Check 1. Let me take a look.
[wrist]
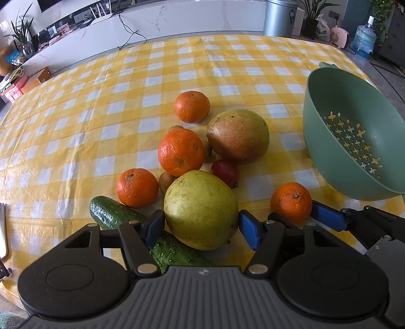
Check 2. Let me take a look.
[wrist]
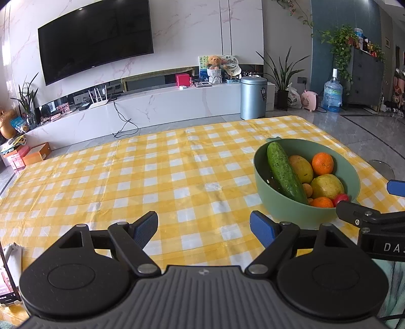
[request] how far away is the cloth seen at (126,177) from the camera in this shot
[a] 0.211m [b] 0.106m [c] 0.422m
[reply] [c] 0.422m
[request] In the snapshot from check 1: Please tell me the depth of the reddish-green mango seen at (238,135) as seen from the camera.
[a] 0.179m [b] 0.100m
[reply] [a] 0.179m
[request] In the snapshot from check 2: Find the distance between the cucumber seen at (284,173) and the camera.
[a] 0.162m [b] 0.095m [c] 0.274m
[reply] [c] 0.274m
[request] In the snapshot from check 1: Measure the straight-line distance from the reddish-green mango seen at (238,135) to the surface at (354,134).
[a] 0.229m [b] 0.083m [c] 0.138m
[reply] [a] 0.229m
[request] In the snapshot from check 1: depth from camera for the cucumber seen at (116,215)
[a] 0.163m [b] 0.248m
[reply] [a] 0.163m
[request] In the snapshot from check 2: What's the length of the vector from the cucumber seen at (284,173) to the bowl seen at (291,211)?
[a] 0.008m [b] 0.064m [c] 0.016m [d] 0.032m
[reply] [b] 0.064m
